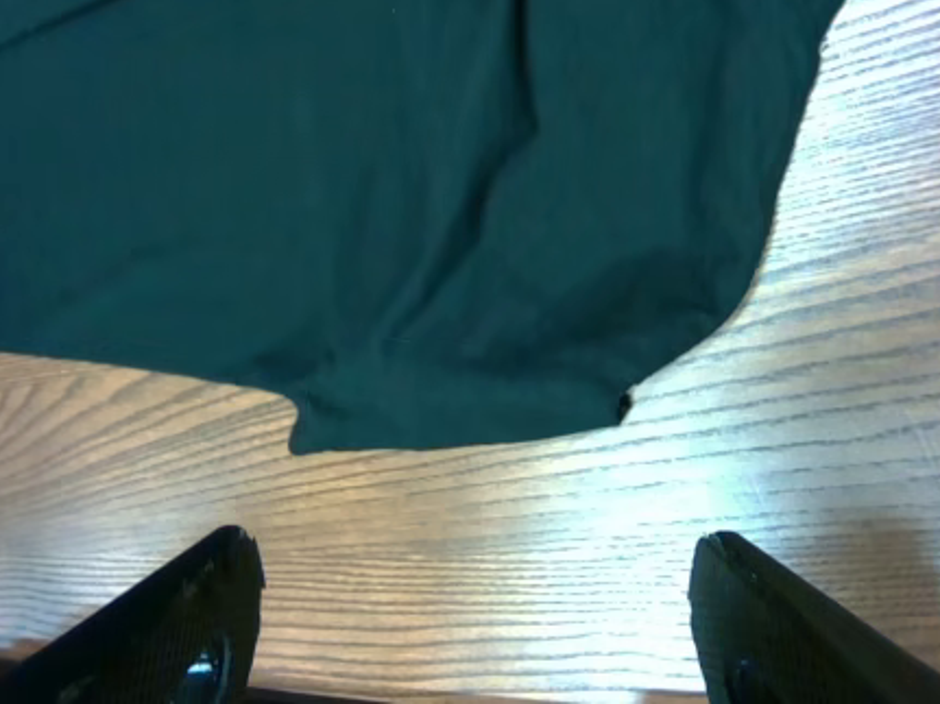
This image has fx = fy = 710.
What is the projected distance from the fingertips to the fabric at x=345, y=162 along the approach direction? 262 mm from the fingertips.
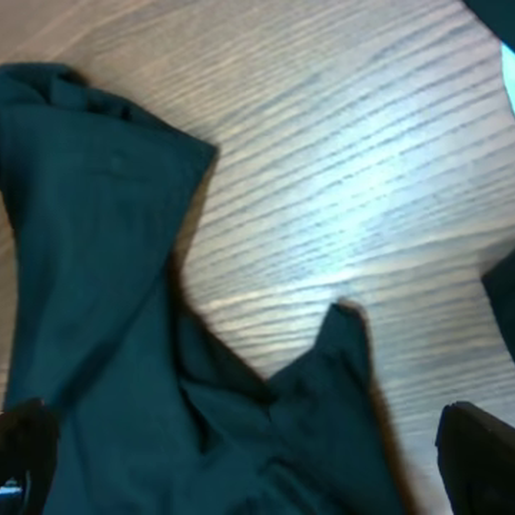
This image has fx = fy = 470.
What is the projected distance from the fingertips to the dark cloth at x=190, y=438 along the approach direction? 174 mm from the fingertips.
